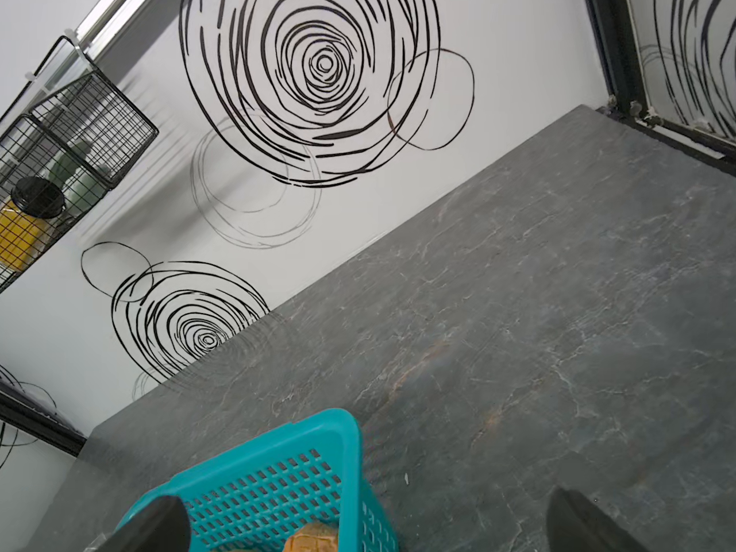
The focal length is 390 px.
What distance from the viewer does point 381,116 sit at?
54.2 centimetres

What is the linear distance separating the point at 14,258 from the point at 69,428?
0.607 m

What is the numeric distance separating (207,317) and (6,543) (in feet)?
1.726

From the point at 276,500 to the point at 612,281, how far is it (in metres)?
0.329

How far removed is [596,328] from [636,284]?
49 mm

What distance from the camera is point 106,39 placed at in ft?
1.480

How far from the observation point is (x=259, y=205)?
0.608 meters

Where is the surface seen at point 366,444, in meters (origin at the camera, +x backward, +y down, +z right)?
(-0.367, 0.152, -0.002)

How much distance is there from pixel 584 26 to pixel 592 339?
398mm

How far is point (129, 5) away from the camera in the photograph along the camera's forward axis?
17.28 inches

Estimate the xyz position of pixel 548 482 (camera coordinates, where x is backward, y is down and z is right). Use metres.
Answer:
(-0.254, 0.130, 0.121)

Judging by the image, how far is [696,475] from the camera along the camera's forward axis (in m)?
0.213

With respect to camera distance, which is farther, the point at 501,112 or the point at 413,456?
the point at 501,112

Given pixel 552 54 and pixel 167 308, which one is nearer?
pixel 552 54

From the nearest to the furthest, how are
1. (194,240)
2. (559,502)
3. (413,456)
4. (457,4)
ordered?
(559,502), (413,456), (457,4), (194,240)

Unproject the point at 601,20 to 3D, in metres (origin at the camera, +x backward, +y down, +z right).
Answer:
(-0.468, -0.282, 0.277)

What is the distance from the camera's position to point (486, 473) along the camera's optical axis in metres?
0.282

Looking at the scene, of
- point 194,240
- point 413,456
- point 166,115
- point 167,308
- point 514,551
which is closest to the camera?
point 514,551

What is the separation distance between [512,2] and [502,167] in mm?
182

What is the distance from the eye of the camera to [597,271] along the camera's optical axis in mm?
342

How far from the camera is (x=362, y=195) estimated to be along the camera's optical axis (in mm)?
599

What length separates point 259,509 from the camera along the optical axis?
1.022 feet
